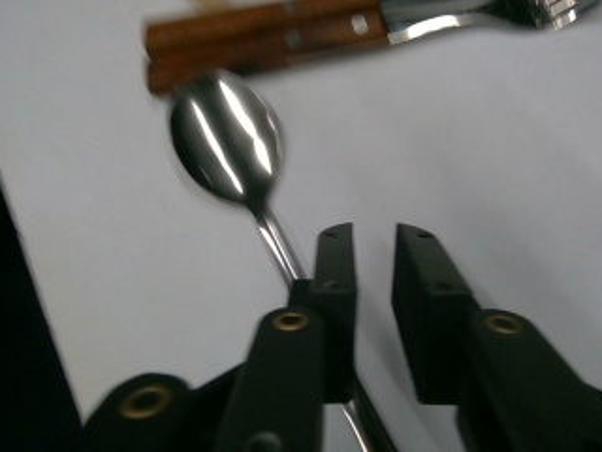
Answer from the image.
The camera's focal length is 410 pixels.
how far is point x=347, y=68 from the spoon @ x=224, y=136 in real life

~5.7 cm

Point x=448, y=413 or point x=294, y=32, which one's closer?

Point x=448, y=413

Please compute the straight-line distance between point x=465, y=368 and point x=461, y=313.

~0.9 cm

